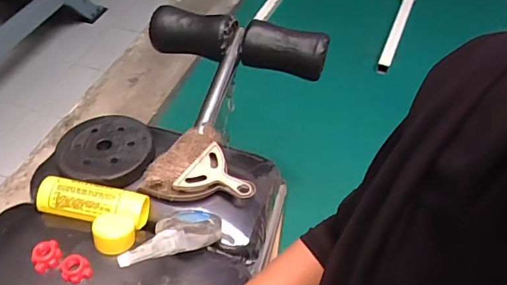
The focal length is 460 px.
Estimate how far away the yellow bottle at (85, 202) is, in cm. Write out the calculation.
Opposite edges: (36, 192), (149, 214)
Real size: about 20.0 cm
Size in the image = sqrt((149 - 36)^2 + (214 - 192)^2) = 115 px
Depth = focal length * real size / size in the image = 460 * 20.0 / 115 = 80.0 cm
